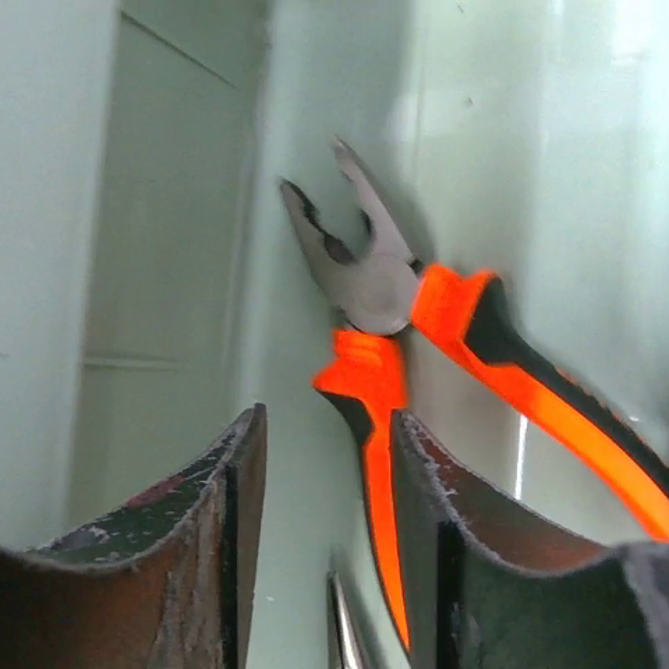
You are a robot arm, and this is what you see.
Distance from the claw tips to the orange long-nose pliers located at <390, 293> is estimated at 6.0 cm.
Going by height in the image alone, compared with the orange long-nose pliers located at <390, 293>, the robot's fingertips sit lower.
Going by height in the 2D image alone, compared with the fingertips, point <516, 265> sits higher.
